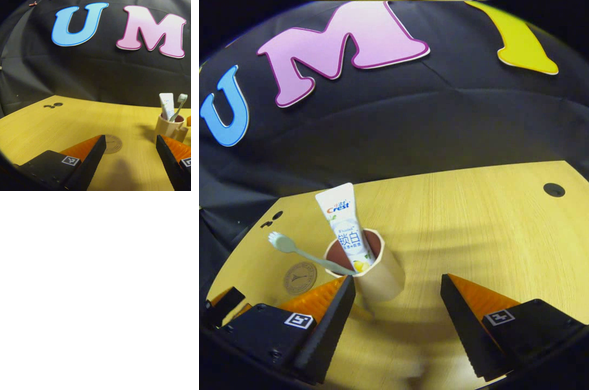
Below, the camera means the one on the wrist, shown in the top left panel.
The camera's distance to the white toothpaste tube at (167,104) comes out to 21 cm.
Along the camera's viewing axis, the desk at (55,104) is 53 cm out.
The Euclidean distance from the desk at (55,104) to the beige cup at (169,128) measures 52 cm.
The real-world distance between the spot at pixel (55,71) and the white toothpaste tube at (167,104) is approximately 61 cm.
Of the round coaster at (112,143) and the beige cup at (169,128), the camera is farther from the round coaster.
The distance from the spot at pixel (176,150) to the spot at pixel (92,135) is 26 cm.
Checking the spot at pixel (92,135) against the spot at pixel (55,71), the farther from the camera turns out to be the spot at pixel (55,71).
Straight-line distance, the round coaster at (112,143) to the spot at pixel (138,37): 50 cm.
